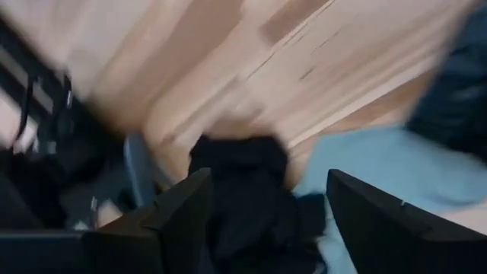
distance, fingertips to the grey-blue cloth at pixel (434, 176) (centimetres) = 19.2
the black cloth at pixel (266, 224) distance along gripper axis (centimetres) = 10.7
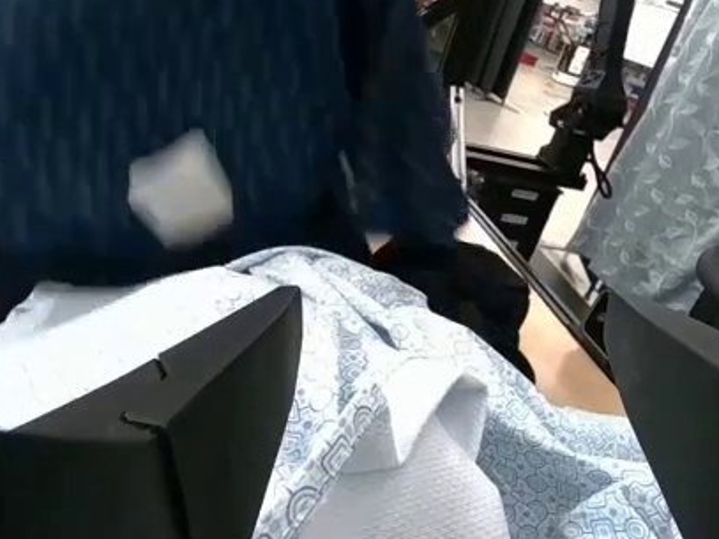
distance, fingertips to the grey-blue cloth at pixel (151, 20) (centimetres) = 22.6
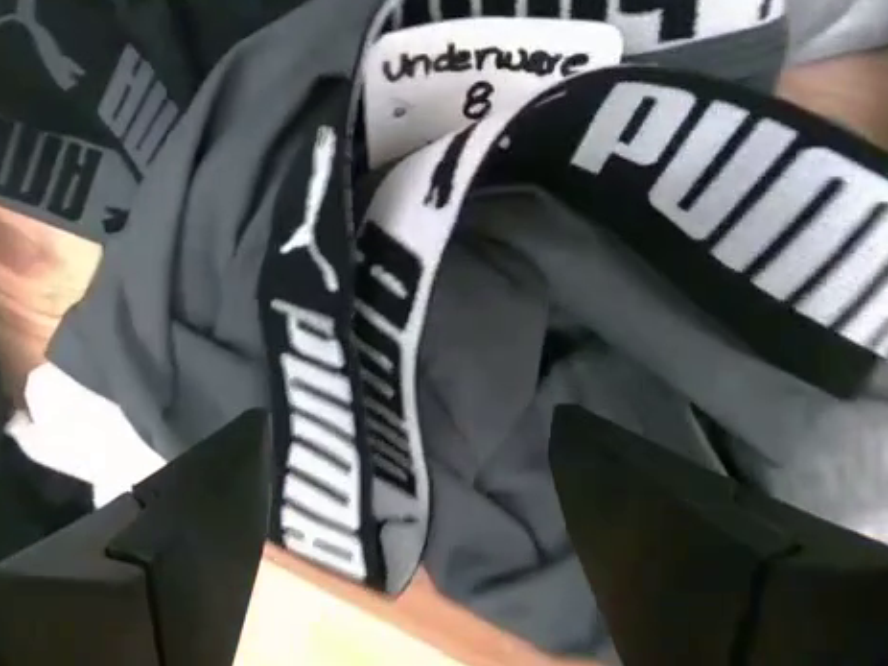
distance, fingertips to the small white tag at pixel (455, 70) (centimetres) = 7.5
